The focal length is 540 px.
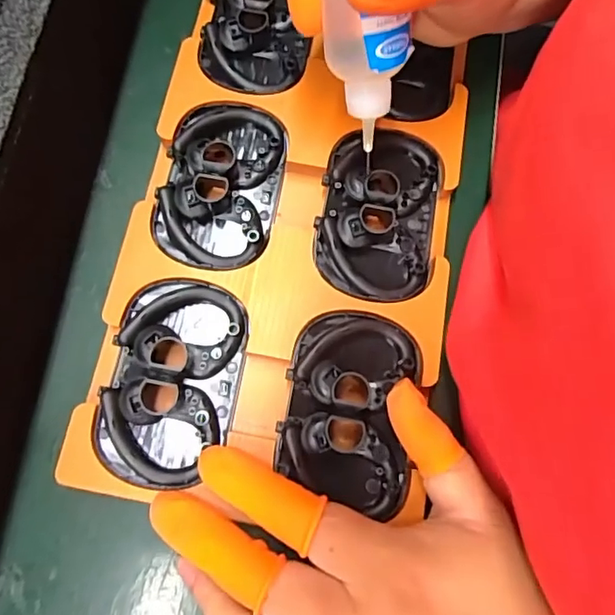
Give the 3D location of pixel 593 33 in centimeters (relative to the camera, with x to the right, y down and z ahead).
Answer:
(9.3, -9.0, 17.1)

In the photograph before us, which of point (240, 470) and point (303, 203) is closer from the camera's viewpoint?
point (240, 470)

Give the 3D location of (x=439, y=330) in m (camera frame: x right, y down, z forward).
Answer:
(0.060, 0.009, 0.253)

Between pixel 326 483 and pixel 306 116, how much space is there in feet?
0.600

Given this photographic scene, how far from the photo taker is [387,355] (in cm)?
26.1

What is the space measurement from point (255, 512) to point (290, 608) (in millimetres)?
33

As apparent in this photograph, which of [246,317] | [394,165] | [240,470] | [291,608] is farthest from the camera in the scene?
[394,165]

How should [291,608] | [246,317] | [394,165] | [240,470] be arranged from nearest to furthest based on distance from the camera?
[291,608] → [240,470] → [246,317] → [394,165]

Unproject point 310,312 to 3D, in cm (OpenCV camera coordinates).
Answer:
(0.1, 0.1, 25.3)

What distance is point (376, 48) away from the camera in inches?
7.91

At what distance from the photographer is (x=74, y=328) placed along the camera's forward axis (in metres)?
0.258

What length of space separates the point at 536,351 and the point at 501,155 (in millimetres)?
90

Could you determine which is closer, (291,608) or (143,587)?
(291,608)

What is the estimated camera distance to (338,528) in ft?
0.676

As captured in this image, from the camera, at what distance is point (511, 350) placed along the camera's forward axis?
0.197 metres

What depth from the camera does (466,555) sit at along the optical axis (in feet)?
0.691

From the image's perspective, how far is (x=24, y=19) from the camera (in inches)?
7.82

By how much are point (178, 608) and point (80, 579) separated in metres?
0.044

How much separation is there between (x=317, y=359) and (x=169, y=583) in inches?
4.47

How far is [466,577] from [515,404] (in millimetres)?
66

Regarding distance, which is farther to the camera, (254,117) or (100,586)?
(254,117)

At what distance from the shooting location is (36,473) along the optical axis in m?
0.246

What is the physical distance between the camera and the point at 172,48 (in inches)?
11.61
